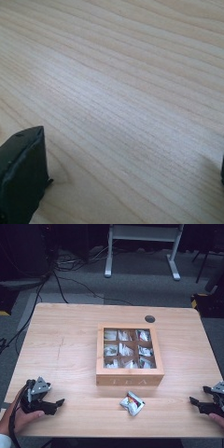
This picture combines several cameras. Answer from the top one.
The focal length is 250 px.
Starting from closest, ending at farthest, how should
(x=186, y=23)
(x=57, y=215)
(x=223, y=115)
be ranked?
1. (x=57, y=215)
2. (x=223, y=115)
3. (x=186, y=23)

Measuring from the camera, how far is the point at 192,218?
9.3cm

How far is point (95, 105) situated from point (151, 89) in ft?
0.097

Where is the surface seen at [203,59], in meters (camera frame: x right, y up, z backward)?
(0.050, 0.028, -0.136)

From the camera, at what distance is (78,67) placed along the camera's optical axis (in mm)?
134

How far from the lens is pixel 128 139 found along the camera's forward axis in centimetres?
11.1

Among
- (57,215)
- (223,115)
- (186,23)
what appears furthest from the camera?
(186,23)

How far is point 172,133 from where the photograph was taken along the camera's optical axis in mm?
113

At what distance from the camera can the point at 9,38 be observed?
14.6 cm

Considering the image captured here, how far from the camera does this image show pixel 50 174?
0.103m

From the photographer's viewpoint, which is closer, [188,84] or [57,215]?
[57,215]

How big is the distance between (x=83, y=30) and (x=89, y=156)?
0.259 feet

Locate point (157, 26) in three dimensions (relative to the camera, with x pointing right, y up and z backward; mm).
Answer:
(27, 51, -151)

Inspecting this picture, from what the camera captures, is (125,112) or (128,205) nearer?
(128,205)

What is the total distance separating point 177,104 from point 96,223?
6.5 cm

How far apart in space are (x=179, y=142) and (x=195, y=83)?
0.035 metres

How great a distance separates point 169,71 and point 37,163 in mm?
85

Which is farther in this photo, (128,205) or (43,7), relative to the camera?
(43,7)

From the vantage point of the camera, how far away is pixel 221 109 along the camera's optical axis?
0.120 m

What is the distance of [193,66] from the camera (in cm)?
13.4

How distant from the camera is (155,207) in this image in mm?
96

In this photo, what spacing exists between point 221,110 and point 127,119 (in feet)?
0.148

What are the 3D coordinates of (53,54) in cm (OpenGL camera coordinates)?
(-3.2, 3.1, -13.9)
